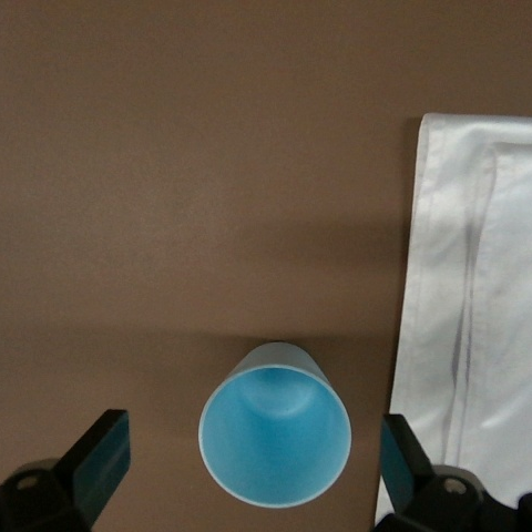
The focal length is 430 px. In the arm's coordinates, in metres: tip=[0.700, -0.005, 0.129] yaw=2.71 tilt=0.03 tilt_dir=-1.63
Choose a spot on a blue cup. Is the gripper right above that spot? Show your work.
Blue cup: at (276, 438)
Spot straight below the gripper: (270, 349)
Gap right in the picture ≈ 0.004 m
Gap up in the picture ≈ -0.053 m
Picture right, in the arm's axes = (cos(yaw), sin(yaw)) = (cos(2.71), sin(2.71)) = (-0.908, 0.418)
Picture up, in the arm's axes = (-sin(yaw), cos(yaw)) = (-0.418, -0.908)
Move = gap right × picture right + gap up × picture up = 0.004 × (-0.908, 0.418) + (-0.053) × (-0.418, -0.908) = (0.019, 0.050) m
Target = tip + move = (0.700, -0.005) + (0.019, 0.050) = (0.719, 0.045) m
Length of the move = √(0.019² + 0.050²) = 0.053 m
Lined up (within 0.02 m)? 0.053 ≥ 0.02, so no
